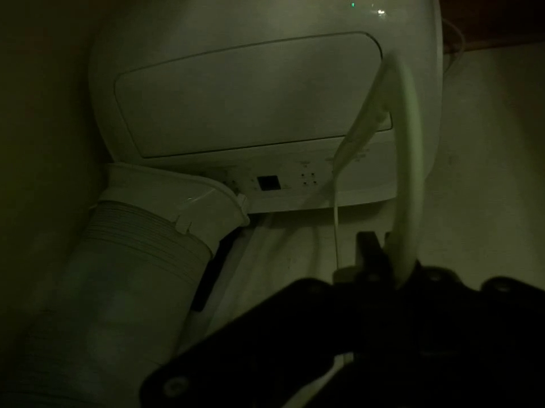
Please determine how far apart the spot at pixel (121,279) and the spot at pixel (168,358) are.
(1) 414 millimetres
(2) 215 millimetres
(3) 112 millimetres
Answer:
3
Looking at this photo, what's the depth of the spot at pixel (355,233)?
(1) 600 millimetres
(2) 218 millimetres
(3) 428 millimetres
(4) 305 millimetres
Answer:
1
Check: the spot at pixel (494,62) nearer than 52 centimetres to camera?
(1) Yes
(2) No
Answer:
2
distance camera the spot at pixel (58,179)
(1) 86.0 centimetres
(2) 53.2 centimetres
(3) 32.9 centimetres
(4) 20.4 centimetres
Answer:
2
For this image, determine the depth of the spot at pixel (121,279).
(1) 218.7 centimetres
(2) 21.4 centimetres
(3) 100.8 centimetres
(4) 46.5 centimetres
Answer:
4
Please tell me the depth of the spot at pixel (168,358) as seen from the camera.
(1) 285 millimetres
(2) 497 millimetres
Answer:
2
